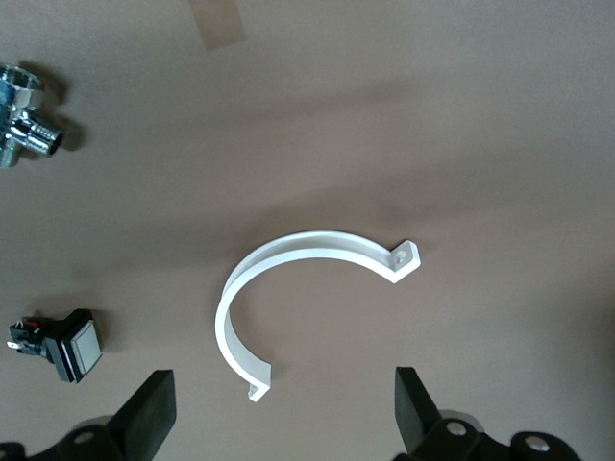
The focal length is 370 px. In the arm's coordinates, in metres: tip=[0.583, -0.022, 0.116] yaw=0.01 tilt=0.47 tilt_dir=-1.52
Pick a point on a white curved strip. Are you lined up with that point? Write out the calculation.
White curved strip: at (394, 264)
Where the gripper would land: (290, 244)
Gap right in the picture ≈ 0.073 m
Gap up in the picture ≈ -0.020 m
Picture right, in the arm's axes = (cos(yaw), sin(yaw)) = (cos(0.01), sin(0.01)) = (1.000, 0.010)
Picture up, in the arm's axes = (-sin(yaw), cos(yaw)) = (-0.010, 1.000)
Move = gap right * picture right + gap up * picture up = 0.073 * (1.000, 0.010) + (-0.020) * (-0.010, 1.000) = (0.073, -0.019) m
Target = tip + move = (0.583, -0.022) + (0.073, -0.019) = (0.656, -0.041) m
Distance to move = sqrt(0.073^2 + (-0.019)^2) = 0.075 m
Lined up (within 0.02 m)? 0.075 >= 0.02, so no
